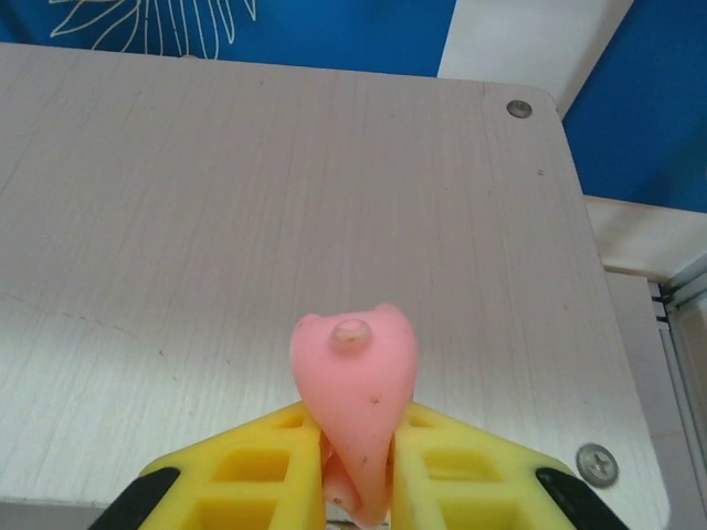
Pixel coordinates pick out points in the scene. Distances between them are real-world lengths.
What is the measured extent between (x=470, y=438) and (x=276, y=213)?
4.78 inches

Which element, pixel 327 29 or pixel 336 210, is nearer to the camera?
pixel 336 210

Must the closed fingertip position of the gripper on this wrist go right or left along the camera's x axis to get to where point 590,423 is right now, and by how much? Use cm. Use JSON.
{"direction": "right", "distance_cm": 7.5}

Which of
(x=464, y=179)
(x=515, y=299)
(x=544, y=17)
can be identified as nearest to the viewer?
(x=515, y=299)

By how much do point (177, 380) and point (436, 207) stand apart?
116mm

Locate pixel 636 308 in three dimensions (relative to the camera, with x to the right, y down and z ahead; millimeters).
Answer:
(371, 57, 559)

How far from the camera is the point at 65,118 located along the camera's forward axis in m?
0.19

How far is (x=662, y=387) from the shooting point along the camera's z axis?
507mm

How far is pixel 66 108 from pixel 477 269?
0.637ft

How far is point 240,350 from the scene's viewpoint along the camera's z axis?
143 millimetres

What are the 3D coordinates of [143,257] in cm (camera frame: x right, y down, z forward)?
(-7.6, -0.3, 15.8)

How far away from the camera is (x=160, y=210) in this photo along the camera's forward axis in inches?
6.66

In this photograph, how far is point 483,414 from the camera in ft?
0.45

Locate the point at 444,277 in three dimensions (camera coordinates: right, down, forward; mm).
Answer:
(35, 5, 161)

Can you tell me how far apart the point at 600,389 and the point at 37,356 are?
0.605 feet

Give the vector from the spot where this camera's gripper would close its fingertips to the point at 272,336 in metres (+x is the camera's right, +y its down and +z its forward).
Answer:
(-0.028, -0.010, 0.052)

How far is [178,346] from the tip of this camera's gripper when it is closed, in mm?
76

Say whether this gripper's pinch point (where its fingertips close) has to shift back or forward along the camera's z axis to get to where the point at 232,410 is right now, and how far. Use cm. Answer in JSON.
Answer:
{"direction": "forward", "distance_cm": 3.9}

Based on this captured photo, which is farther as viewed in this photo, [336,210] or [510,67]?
[510,67]

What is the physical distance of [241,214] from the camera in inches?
6.71

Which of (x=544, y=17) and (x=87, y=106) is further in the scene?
(x=544, y=17)

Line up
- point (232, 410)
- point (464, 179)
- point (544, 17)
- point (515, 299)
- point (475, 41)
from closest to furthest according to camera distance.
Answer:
point (232, 410) → point (515, 299) → point (464, 179) → point (544, 17) → point (475, 41)

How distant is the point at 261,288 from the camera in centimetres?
15.5

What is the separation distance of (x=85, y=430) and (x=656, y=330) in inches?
24.65

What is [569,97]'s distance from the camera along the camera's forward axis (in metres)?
0.38

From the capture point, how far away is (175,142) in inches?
7.39

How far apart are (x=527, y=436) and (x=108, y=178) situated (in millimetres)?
183
